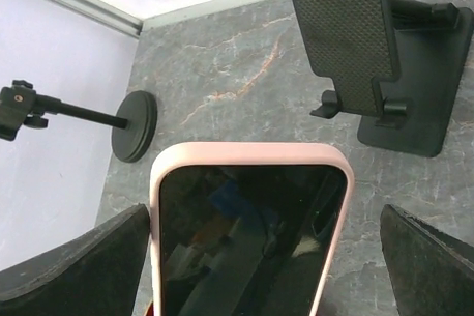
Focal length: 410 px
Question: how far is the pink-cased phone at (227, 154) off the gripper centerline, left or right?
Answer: Left by 1.2 cm.

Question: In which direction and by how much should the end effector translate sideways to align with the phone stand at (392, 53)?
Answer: Right by 7.4 cm.

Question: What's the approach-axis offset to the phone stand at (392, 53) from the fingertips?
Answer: 11.6 cm.

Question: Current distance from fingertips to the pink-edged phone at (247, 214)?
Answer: 0.6 cm.

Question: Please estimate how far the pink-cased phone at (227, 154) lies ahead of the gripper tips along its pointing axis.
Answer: 0.8 cm.

